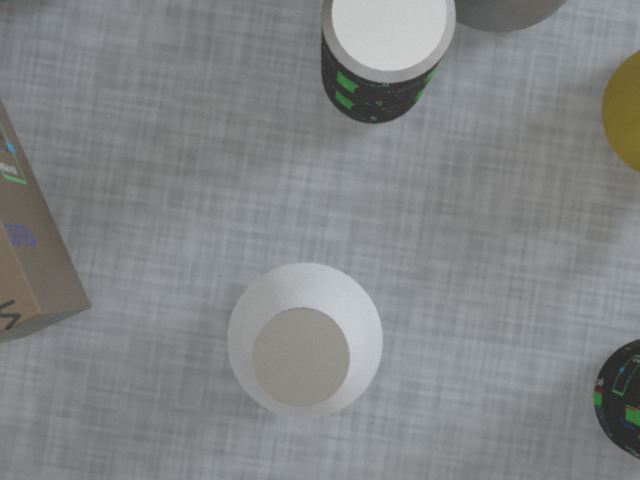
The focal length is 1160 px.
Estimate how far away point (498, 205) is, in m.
0.587
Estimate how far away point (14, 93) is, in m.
0.588
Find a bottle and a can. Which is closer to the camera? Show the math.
Bottle: pixel (304, 340), depth ≈ 35.4 cm
Can: pixel (382, 53), depth ≈ 45.4 cm
Comparison: 35.4 < 45.4
Closer: bottle
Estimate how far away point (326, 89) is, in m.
0.570
